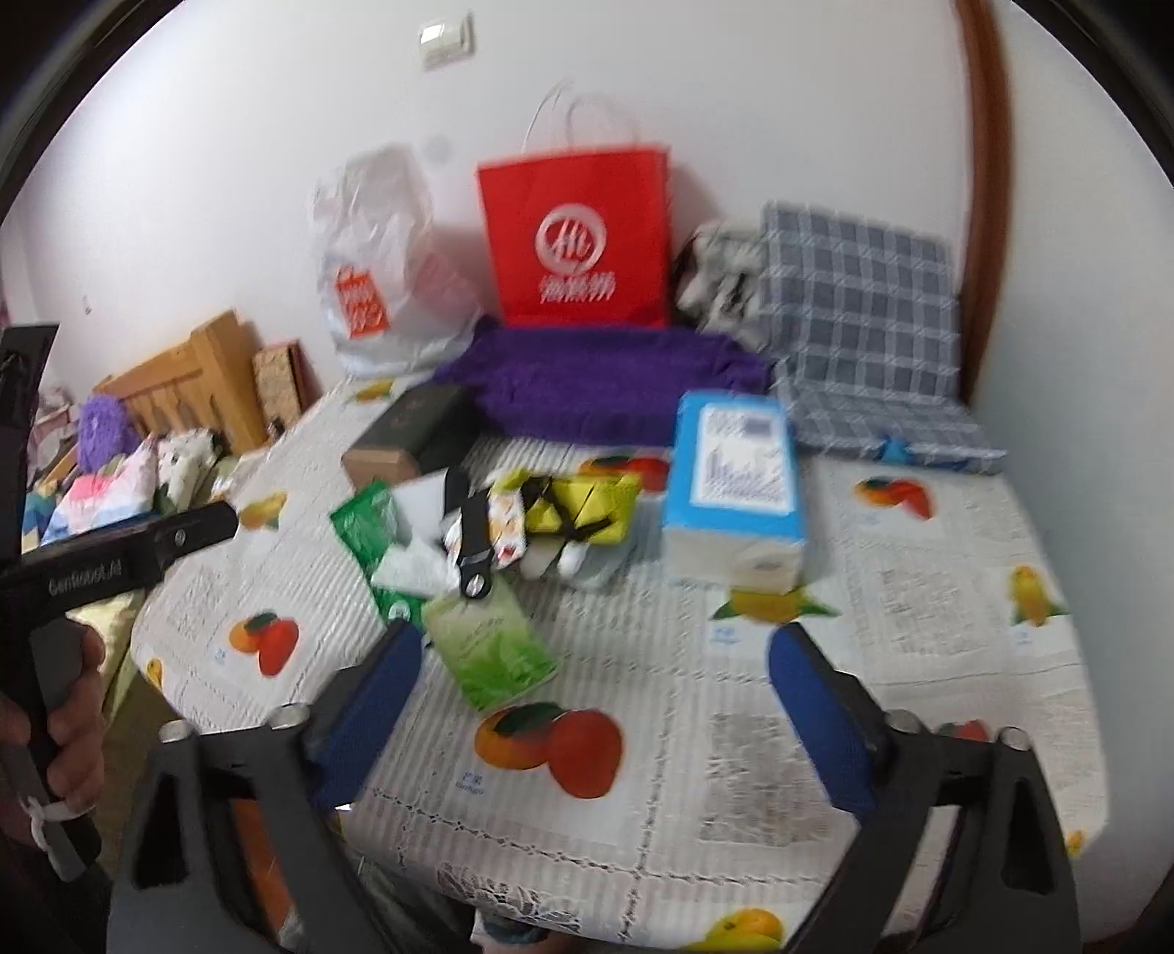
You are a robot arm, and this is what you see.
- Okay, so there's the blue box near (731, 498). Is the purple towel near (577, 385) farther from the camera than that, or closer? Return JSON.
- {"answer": "farther"}
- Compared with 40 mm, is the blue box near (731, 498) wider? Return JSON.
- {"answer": true}
